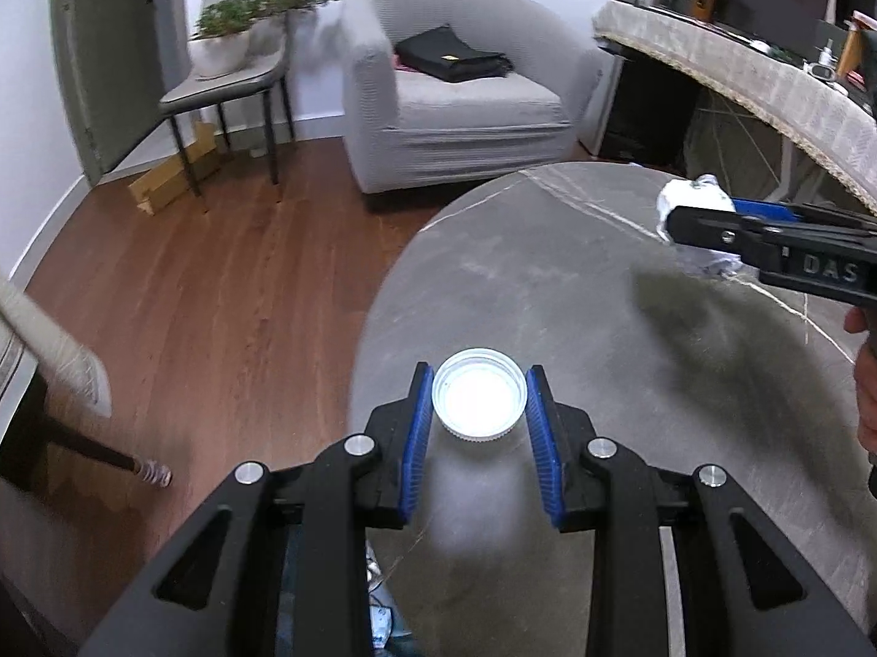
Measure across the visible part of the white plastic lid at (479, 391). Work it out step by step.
True span ~ 3.1 cm
Edge pixels: (479, 348), (479, 441)
Span in the image = 441 - 348 = 93 px
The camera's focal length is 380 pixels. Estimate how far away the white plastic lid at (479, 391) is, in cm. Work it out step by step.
Distance = focal length * true span / span in the image = 380 * 3.1 / 93 = 12.7 cm
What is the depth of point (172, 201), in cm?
107.1
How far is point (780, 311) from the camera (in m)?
0.231
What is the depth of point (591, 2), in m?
1.232
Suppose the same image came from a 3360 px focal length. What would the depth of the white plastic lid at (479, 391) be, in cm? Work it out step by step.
Distance = focal length * true span / span in the image = 3360 * 3.1 / 93 = 112.0 cm
